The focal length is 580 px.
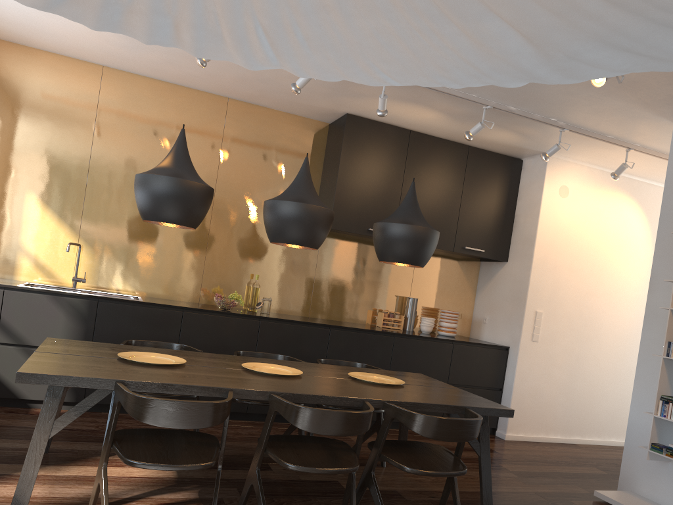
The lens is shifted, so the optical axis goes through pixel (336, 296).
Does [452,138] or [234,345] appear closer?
[234,345]

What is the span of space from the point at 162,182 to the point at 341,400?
140 cm

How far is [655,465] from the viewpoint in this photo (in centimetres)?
409

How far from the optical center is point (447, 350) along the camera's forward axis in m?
5.49

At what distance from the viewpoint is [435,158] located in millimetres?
5566

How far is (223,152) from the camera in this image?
533 centimetres

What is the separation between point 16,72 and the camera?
471cm

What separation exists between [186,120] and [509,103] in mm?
2769

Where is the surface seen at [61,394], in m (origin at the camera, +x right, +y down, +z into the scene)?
(-1.19, 0.42, 2.51)

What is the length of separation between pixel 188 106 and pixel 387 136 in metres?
1.82

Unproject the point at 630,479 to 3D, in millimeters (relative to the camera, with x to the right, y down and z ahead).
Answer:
(2154, 1343, 4257)

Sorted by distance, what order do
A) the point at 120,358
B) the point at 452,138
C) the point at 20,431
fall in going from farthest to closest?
the point at 452,138
the point at 20,431
the point at 120,358

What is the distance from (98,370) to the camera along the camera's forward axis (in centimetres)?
265

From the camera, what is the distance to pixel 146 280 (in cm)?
517

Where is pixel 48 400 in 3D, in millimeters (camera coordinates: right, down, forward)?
(-1230, 444, 2486)

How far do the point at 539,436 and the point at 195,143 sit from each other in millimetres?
4324

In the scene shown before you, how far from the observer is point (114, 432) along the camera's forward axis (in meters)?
2.50

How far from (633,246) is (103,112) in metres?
5.28

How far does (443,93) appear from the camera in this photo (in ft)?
14.2

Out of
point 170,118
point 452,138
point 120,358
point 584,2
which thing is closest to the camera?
point 584,2

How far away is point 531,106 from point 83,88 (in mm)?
3649

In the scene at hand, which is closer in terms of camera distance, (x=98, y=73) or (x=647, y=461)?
(x=647, y=461)

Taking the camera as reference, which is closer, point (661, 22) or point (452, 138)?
point (661, 22)
